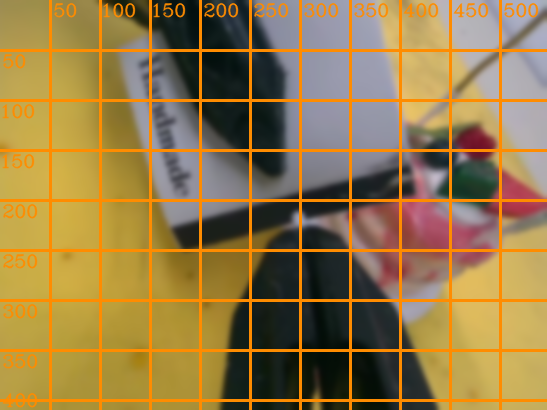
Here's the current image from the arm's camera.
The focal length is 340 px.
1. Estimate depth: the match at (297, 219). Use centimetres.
10.4
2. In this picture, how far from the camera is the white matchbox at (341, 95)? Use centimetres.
9.8
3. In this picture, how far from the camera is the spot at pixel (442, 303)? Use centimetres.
21.9
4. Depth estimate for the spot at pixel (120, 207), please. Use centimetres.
15.8
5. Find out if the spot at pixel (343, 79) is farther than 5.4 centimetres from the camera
yes
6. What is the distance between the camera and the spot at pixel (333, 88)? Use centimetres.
9.8
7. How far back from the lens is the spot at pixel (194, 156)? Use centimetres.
11.2
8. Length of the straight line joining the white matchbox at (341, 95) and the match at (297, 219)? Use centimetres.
3.9
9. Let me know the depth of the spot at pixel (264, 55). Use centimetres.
9.5
